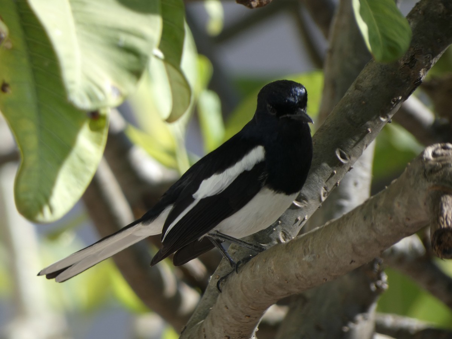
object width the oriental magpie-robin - 6.3 centimetres
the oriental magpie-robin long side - 17.8 centimetres
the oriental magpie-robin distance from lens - 47.6 centimetres
